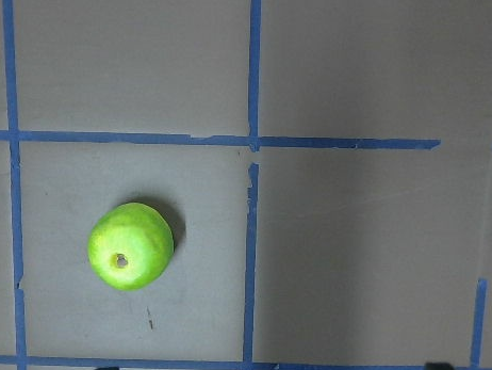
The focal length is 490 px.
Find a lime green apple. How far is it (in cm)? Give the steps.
Position in the image: (132, 240)
Edges: (100, 277), (161, 215)
Size in the image = √((161 - 100)² + (277 - 215)²) = 87 px
Real size ≈ 8.0 cm
Depth = focal length · real size / size in the image = 490 · 8.0 / 87 = 45.1 cm
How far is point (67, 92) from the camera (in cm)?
48.6
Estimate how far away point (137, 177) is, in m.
0.50
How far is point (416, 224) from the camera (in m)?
0.50
